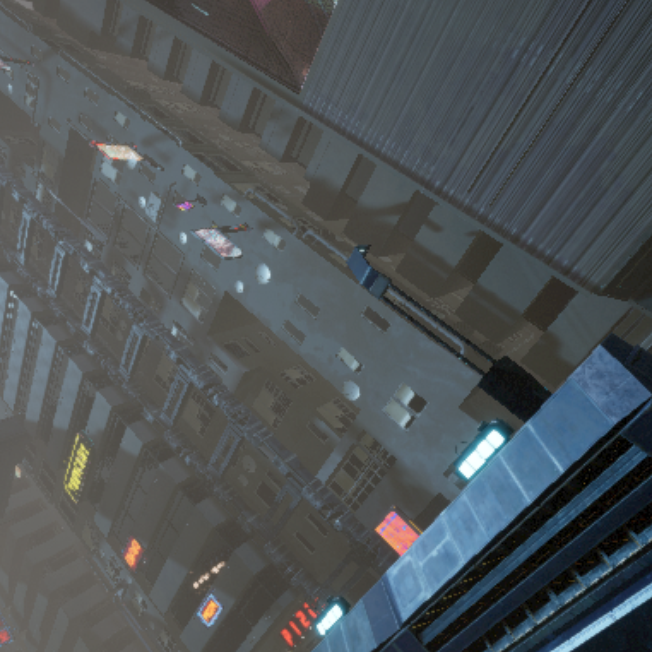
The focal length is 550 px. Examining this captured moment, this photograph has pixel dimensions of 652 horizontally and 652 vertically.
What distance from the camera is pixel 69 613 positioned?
42.5 metres

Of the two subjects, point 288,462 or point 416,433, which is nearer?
point 416,433

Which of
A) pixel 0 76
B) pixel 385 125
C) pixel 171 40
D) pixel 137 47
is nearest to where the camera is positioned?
pixel 385 125

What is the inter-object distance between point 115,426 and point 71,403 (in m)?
4.11

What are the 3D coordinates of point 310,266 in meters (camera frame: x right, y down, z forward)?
(-0.80, -2.54, 23.99)

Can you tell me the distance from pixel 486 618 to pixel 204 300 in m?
22.2

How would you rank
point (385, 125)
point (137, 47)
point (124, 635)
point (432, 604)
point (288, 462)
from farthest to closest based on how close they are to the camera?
point (124, 635) > point (137, 47) > point (288, 462) > point (385, 125) > point (432, 604)

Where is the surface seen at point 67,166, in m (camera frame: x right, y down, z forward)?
(-16.26, -9.95, 32.97)

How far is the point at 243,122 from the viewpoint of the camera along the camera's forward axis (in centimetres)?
2670

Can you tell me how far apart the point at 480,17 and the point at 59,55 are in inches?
984

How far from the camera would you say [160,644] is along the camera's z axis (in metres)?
33.9

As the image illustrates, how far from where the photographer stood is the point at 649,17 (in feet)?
50.5

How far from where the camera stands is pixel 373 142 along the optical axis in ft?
65.1

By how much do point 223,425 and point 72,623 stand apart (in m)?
29.4

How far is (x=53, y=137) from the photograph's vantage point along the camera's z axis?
32.6m

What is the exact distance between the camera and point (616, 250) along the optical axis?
1660 centimetres

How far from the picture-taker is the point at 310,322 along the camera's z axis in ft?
80.4

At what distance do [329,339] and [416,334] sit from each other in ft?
13.2

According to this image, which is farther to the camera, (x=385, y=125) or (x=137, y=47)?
(x=137, y=47)

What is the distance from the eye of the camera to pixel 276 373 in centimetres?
2852

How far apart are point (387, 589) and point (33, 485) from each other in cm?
5102

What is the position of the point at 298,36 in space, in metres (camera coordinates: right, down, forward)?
(-2.34, -21.48, 42.24)

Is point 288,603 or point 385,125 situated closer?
point 385,125
